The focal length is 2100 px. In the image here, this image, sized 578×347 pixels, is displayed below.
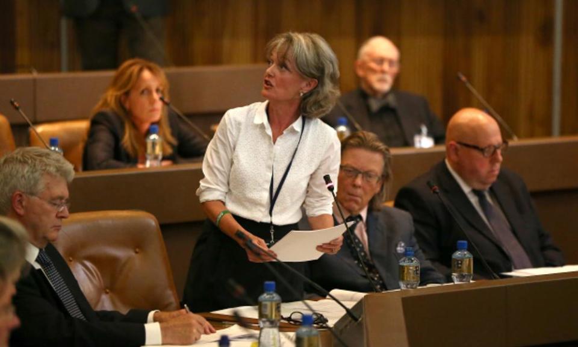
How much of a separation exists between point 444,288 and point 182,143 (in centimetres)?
599

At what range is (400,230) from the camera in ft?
25.6

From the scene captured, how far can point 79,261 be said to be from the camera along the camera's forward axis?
21.6 ft

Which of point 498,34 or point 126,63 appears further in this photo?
point 498,34

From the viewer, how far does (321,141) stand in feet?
22.3

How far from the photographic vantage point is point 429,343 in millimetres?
5195

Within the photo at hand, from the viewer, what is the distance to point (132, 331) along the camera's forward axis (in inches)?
213

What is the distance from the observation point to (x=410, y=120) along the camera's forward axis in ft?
42.2

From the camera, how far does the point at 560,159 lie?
1031cm

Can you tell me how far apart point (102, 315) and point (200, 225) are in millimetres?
2831

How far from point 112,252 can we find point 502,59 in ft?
30.6

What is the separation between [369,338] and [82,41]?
9.46 meters

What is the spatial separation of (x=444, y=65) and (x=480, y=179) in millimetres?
7465

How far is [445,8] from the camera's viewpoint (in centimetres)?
1582

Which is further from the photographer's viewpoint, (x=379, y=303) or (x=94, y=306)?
(x=94, y=306)

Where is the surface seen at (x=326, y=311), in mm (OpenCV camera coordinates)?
(109, 405, 6203)

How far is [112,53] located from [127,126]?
12.9 feet

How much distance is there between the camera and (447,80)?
16062 mm

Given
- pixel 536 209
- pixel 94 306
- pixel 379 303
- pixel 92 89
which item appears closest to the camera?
pixel 379 303

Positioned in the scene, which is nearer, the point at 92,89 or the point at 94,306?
the point at 94,306

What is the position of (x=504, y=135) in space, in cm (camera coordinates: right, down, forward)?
(161, -28, 1579)

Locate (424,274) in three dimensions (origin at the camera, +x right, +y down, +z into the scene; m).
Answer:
(0.49, 0.36, 7.58)

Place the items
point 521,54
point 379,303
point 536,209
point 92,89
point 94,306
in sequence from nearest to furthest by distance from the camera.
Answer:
point 379,303 → point 94,306 → point 536,209 → point 92,89 → point 521,54
